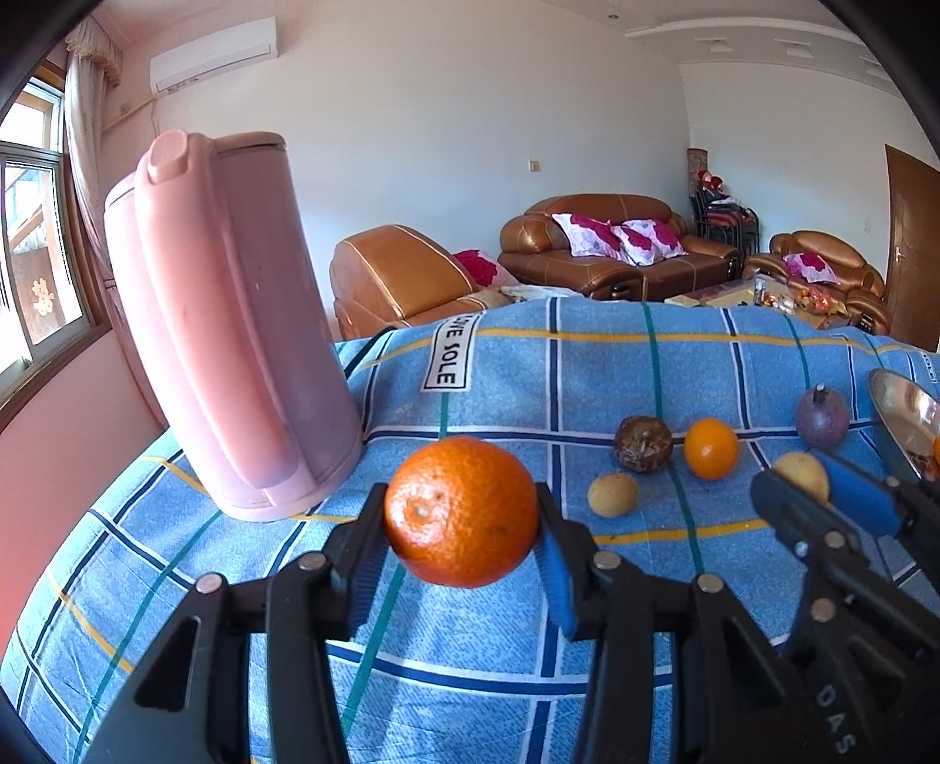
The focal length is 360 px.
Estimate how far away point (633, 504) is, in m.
0.174
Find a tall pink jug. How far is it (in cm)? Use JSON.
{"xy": [226, 317], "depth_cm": 10.2}
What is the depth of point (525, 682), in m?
0.113
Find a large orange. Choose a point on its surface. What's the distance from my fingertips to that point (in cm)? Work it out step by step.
Where the fingertips would meet: at (458, 495), depth ≈ 13.1 cm
Large orange: at (462, 510), depth ≈ 9.0 cm
Forward = object depth − fingertip depth = 9.0 − 13.1 = -4.1 cm
Right of the fingertips ≈ 0.1 cm
Down from the fingertips ≈ -0.7 cm
Total distance = √(forward² + right² + down²) = √((-4.1)² + 0.1² + (-0.7)²) = 4.2 cm
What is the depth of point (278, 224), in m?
0.158
